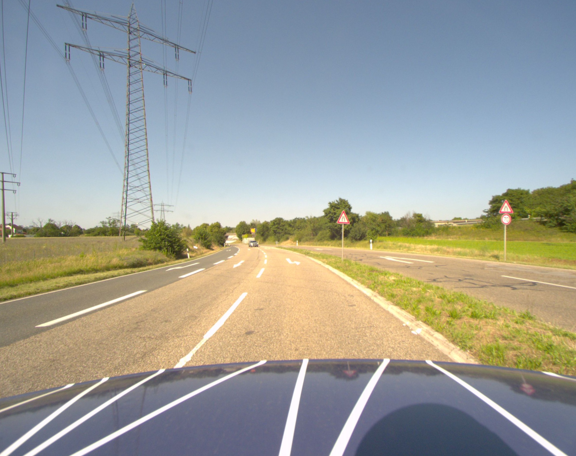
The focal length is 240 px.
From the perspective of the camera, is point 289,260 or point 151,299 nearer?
point 151,299

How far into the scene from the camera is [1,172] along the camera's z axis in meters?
61.2

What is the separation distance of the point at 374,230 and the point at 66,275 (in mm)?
31767

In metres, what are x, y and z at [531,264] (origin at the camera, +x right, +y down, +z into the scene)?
(13.39, 1.96, 12.04)

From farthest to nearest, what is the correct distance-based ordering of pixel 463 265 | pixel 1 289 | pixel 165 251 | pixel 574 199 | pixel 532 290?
pixel 574 199
pixel 165 251
pixel 463 265
pixel 1 289
pixel 532 290

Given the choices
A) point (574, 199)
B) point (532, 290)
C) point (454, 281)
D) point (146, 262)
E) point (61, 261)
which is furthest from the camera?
point (574, 199)

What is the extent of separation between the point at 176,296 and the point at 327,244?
41.2m

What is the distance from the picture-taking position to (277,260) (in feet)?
61.5

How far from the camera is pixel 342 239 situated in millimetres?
45073

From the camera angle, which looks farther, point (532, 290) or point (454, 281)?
point (454, 281)

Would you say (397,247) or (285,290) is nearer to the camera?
(285,290)

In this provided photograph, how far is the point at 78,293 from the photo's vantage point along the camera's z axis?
29.5ft

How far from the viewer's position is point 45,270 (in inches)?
529

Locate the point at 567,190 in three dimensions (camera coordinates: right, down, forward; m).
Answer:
(75.71, -10.15, 59.37)

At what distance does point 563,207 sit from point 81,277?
2436 inches

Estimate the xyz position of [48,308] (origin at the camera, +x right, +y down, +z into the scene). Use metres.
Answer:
(-6.43, 2.20, 6.92)

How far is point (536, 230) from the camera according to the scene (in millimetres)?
38503

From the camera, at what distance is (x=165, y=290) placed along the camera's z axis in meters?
8.74

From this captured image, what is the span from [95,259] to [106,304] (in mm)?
12551

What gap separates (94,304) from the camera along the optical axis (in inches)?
283

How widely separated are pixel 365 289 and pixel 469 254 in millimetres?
15060

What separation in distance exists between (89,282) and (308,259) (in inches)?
502

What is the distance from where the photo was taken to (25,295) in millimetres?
8566
